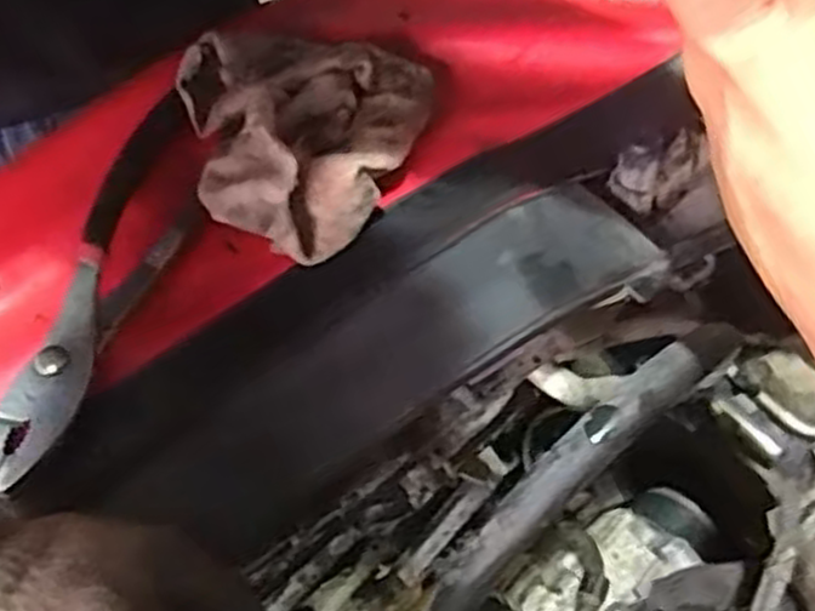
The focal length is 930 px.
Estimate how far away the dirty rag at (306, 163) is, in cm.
44.5
